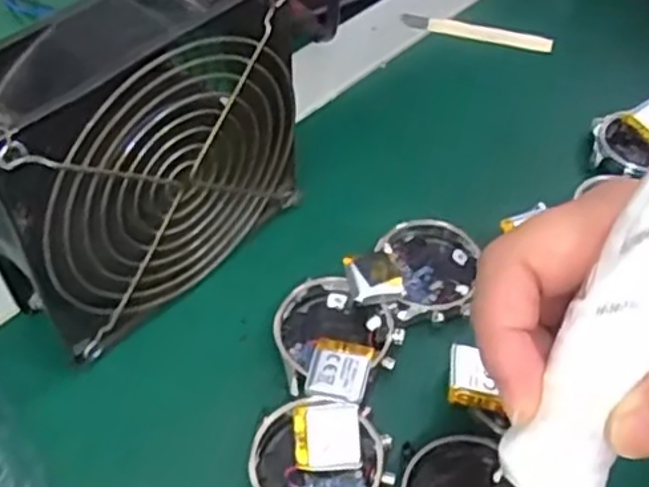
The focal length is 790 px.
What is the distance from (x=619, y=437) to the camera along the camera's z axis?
7.37 inches

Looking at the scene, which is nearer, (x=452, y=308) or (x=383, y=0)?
(x=452, y=308)

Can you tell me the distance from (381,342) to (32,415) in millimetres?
133

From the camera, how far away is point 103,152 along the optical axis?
248 mm

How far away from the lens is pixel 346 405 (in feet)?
0.931

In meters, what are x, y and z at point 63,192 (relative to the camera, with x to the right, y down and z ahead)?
(-0.079, -0.016, 0.243)

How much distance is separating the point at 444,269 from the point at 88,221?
0.497 feet

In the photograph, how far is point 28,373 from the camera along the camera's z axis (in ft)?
1.025

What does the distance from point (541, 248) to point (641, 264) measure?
0.027 m

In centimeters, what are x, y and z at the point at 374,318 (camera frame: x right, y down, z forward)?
(2.0, 3.0, 31.7)

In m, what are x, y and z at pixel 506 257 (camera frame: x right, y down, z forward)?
(0.047, 0.003, 0.206)

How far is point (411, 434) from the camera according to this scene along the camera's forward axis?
0.289m

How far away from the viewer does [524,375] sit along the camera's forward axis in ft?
0.653

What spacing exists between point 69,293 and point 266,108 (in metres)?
0.098

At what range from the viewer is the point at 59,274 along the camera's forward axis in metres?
0.264

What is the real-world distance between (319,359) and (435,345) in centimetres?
5.0

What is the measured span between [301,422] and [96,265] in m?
0.090

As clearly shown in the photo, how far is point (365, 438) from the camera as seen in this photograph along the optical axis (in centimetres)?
28.3

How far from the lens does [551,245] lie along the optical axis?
20.3 cm
